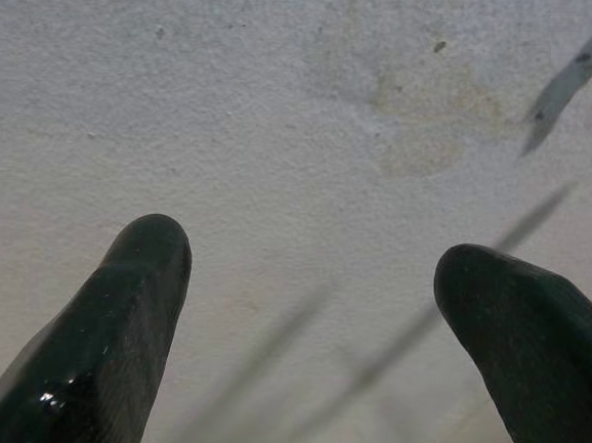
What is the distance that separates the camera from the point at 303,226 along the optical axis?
18.4cm

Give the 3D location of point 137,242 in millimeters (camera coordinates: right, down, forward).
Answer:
(-32, 4, 84)

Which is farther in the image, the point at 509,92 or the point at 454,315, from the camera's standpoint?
the point at 509,92

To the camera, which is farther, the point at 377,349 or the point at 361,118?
the point at 377,349

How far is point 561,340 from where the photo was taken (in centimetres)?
6.4

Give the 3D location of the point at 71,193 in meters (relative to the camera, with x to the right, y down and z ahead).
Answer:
(-0.080, -0.010, 0.146)

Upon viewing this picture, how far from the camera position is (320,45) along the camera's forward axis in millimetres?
132

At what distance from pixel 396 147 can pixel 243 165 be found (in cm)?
6.1

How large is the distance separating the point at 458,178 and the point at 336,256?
66mm

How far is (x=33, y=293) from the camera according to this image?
0.572 ft

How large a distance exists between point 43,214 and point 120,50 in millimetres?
69

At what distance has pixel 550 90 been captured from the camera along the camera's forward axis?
16.4 centimetres

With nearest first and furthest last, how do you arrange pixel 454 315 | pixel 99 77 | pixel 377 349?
pixel 454 315, pixel 99 77, pixel 377 349

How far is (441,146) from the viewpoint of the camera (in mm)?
172

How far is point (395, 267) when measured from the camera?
22.0cm

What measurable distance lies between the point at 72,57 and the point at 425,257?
179mm

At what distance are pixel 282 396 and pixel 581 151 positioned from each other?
0.232m

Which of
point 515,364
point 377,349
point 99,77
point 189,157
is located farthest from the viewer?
point 377,349

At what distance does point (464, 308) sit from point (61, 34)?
0.412ft

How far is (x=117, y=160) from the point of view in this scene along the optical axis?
0.466 feet

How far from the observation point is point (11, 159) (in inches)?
5.23

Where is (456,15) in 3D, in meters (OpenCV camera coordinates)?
(0.052, -0.066, 0.135)

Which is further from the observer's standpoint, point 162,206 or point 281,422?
point 281,422
